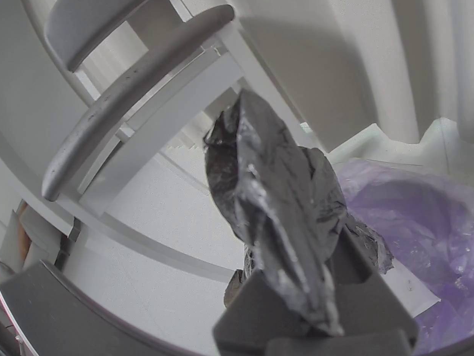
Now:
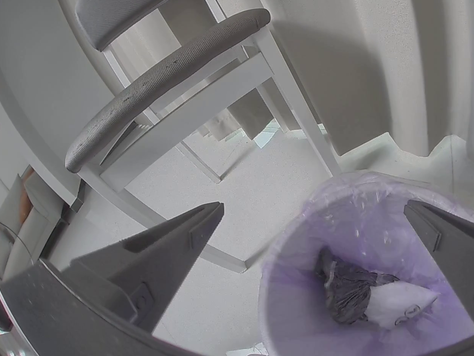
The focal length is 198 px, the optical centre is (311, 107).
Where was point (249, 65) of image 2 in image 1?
[217, 66]
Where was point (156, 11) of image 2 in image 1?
[125, 23]
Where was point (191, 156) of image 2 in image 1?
[178, 171]
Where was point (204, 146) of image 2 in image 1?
[190, 158]
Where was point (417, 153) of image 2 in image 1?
[408, 141]
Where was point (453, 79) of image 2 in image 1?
[436, 59]
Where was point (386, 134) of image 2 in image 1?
[373, 125]
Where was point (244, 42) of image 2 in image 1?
[211, 42]
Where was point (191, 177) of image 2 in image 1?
[181, 192]
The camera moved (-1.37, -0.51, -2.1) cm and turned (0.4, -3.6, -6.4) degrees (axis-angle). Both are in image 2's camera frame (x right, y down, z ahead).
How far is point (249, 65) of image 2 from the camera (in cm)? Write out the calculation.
Same point in image 1: (217, 66)
Lens distortion: too large to triangulate
Depth by eye ≈ 26.3 cm
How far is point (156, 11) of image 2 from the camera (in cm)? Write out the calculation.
Same point in image 1: (125, 23)
Lens distortion: too large to triangulate
Depth by eye ≈ 48.4 cm
